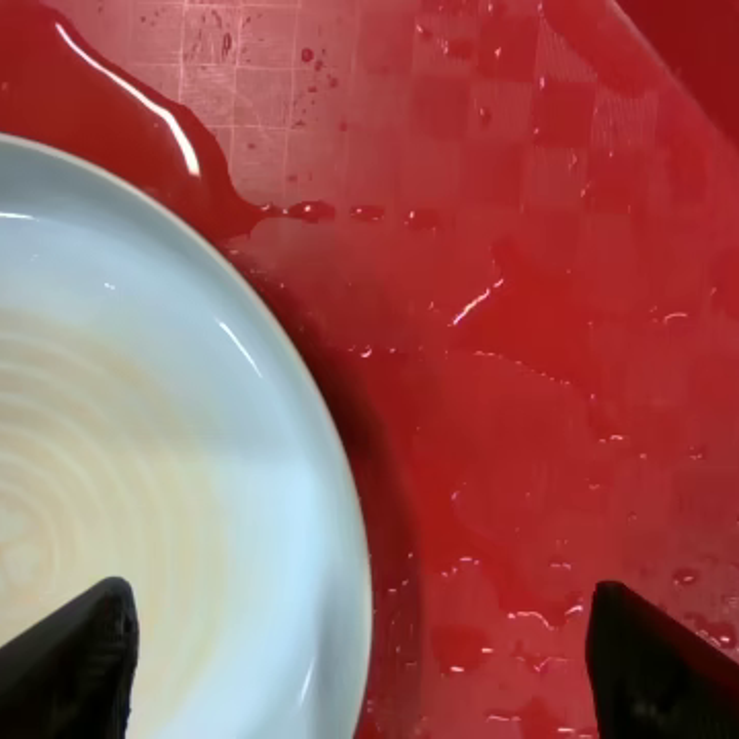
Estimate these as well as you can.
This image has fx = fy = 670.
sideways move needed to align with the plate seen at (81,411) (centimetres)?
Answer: 6.5 to the left
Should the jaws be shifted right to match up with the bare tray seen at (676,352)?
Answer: Yes.
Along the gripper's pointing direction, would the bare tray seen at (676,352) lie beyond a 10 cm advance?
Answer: No.
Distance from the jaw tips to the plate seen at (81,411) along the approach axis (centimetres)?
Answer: 6.3
